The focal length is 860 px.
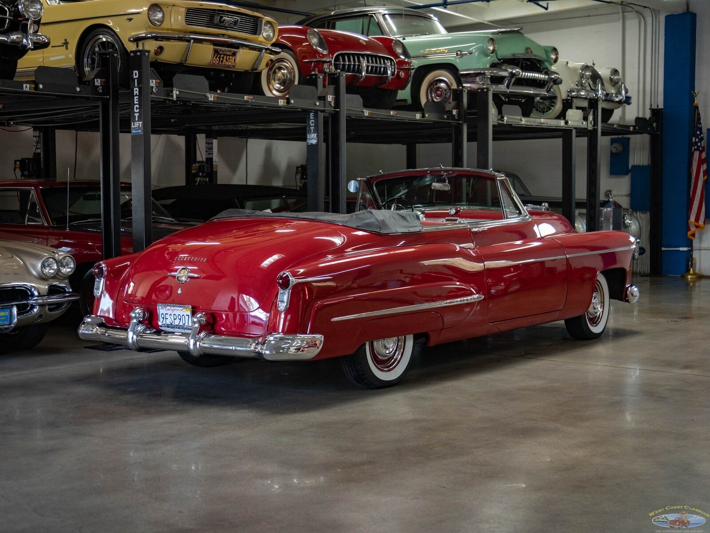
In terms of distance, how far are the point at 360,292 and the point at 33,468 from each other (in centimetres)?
202

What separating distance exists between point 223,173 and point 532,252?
34.2 feet

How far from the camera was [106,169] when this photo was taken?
7.24m

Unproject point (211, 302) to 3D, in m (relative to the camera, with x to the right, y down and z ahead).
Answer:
(-0.84, 0.21, 5.05)

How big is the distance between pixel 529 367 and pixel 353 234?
178cm

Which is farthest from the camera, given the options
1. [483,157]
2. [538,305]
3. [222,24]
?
[483,157]

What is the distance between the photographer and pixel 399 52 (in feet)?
33.4

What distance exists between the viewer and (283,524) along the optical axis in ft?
10.6

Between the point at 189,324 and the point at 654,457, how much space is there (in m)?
2.67

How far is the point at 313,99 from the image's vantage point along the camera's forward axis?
846cm

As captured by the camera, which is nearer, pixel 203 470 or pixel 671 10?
pixel 203 470

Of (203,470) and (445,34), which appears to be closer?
(203,470)

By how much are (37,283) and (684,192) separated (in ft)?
36.5

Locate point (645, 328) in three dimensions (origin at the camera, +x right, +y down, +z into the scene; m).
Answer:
(2.75, 0.59, 8.18)

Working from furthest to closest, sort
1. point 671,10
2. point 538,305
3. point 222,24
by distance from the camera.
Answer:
point 671,10 > point 222,24 > point 538,305

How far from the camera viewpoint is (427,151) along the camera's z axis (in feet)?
58.6

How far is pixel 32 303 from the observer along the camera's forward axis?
6.53m

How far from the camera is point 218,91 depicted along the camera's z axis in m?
7.99

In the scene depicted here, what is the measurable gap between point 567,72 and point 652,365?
21.7 feet

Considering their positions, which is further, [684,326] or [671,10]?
[671,10]

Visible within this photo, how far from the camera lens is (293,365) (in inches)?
247

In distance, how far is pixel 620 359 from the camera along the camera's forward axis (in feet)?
21.5

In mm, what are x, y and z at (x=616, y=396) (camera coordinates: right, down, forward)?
(1612, 802, 5324)
